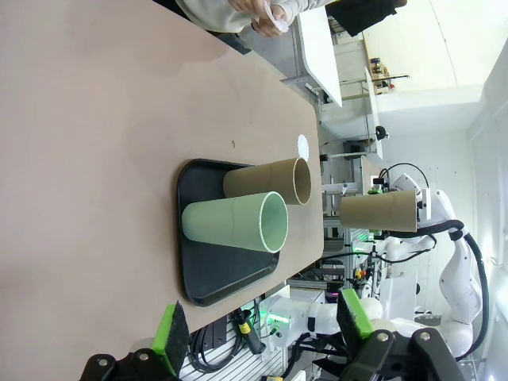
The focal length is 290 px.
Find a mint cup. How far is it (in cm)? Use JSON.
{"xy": [251, 222], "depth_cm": 37.7}
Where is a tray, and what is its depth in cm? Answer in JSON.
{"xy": [216, 270], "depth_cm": 53.4}
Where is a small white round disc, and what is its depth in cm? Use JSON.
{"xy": [302, 140], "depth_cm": 95.6}
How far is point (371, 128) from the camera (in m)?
3.816
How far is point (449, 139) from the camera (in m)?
4.180
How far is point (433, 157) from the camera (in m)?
4.380
